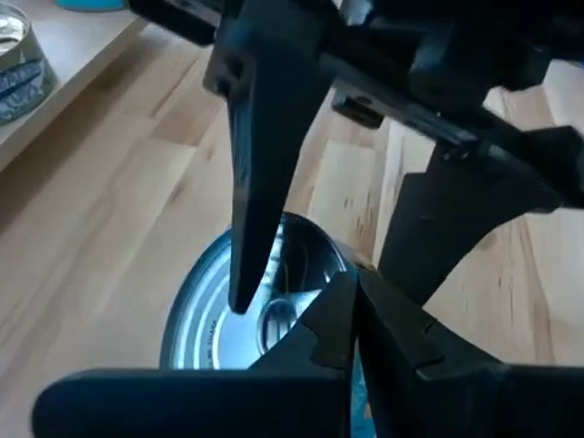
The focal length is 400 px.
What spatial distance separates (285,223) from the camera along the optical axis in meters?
0.141

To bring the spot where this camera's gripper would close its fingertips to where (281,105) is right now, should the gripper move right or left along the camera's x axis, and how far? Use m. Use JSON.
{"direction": "left", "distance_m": 0.021}

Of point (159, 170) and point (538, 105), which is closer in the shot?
point (159, 170)

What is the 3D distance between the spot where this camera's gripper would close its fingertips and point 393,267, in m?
0.042

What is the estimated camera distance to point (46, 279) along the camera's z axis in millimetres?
218

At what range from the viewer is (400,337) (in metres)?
0.066

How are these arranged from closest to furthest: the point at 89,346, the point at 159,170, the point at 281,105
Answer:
1. the point at 281,105
2. the point at 89,346
3. the point at 159,170

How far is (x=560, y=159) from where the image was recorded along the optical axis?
0.414 ft

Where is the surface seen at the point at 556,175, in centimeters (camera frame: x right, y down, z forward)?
(9.0, -1.5, 12.7)

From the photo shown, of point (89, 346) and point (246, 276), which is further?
point (89, 346)

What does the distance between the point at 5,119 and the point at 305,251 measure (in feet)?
0.654

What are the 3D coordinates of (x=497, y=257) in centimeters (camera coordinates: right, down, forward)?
(12.1, 2.3, 22.4)

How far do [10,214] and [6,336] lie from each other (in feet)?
0.265

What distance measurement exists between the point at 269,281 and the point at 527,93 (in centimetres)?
31.7

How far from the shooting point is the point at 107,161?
274mm

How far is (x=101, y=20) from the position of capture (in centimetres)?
30.4

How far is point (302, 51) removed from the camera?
3.91 inches

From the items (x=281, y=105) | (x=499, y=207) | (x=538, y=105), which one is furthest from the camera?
(x=538, y=105)

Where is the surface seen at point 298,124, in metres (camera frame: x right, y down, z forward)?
(0.002, -0.026, 0.108)

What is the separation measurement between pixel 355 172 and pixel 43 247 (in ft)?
0.634

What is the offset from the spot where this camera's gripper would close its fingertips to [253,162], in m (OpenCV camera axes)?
(-0.029, -0.036, 0.002)

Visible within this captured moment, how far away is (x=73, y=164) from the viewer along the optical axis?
10.70 inches

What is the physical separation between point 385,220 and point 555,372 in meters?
0.212

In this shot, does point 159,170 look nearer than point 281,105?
No

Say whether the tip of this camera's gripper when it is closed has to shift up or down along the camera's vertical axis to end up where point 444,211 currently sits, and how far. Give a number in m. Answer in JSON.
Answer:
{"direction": "up", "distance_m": 0.023}

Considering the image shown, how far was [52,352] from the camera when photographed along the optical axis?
19.3cm

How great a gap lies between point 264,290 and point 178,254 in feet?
0.351
